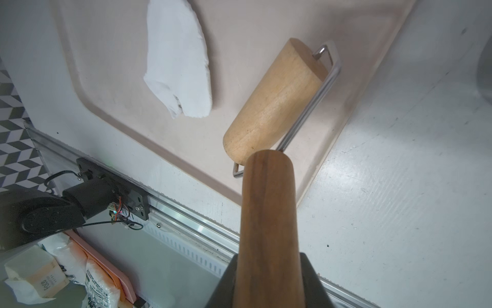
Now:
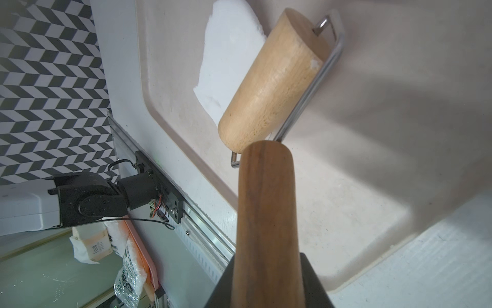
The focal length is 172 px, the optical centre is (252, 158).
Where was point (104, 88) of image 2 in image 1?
[13, 93]
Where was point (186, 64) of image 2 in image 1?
[123, 49]
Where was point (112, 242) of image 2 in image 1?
[67, 272]
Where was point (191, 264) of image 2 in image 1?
[168, 256]
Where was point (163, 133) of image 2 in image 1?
[110, 129]
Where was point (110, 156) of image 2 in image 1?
[40, 175]
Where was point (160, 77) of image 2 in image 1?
[93, 67]
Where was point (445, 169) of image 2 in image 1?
[336, 102]
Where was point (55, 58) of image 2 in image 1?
out of view
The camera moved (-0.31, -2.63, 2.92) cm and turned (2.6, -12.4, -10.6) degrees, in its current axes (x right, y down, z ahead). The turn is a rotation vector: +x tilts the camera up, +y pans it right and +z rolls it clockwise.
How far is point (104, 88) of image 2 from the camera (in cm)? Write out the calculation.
Same point in image 1: (13, 93)
Lens distortion: small
Without the rotation = (13, 93) rotated by (-2.6, 12.4, 10.6) degrees = (111, 84)
Parallax in x = 111 − 104 = 7 px, too small to triangulate
Estimated depth ≈ 50.8 cm
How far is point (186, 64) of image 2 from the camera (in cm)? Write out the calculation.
Same point in image 1: (123, 49)
Lens distortion: small, but non-square pixels can throw off triangulation
Estimated depth ≈ 20.9 cm
